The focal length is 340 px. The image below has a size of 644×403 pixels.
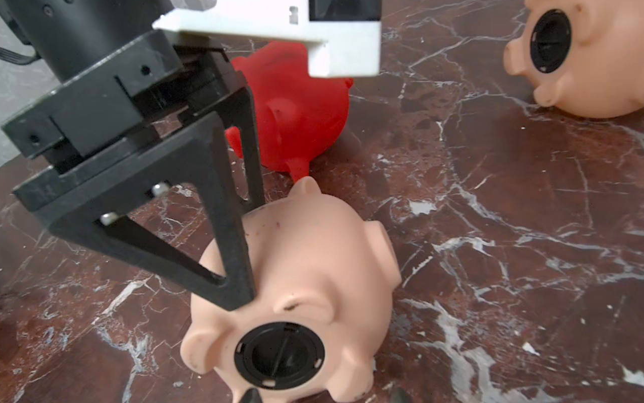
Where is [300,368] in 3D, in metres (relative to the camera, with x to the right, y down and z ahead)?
(-0.011, 0.078, 0.167)

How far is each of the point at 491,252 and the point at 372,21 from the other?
0.176 meters

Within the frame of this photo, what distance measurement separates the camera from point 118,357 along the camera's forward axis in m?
0.263

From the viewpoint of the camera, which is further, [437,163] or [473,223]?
[437,163]

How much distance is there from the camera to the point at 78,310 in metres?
0.302

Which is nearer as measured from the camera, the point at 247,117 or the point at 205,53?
the point at 205,53

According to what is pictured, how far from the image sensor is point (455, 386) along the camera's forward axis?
0.647 ft

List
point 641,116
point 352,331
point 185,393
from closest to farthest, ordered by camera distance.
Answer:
point 352,331, point 185,393, point 641,116

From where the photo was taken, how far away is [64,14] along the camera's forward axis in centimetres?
12.1

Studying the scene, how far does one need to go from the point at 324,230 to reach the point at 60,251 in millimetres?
342

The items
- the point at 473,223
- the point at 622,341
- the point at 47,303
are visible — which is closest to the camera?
the point at 622,341

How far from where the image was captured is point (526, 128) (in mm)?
306

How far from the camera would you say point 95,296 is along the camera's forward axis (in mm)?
307

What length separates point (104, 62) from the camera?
107 mm

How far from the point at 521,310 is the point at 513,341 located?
20 mm

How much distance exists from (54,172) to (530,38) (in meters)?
0.345

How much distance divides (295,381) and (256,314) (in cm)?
4.3

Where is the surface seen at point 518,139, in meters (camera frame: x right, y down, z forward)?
(0.174, -0.051, 0.301)

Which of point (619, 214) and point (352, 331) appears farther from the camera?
point (619, 214)

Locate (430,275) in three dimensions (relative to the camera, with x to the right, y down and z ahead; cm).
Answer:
(7.8, 5.0, 24.3)

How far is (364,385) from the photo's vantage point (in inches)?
6.67

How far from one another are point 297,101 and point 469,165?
0.156 meters

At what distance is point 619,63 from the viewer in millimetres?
236
